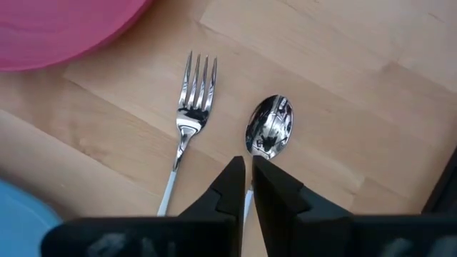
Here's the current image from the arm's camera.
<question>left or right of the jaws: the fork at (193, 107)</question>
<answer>left</answer>
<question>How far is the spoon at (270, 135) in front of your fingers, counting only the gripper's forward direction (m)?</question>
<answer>0.061 metres</answer>
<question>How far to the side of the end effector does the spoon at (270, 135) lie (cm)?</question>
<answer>2.0 centimetres to the right</answer>
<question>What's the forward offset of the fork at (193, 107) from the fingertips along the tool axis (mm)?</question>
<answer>84 millimetres</answer>
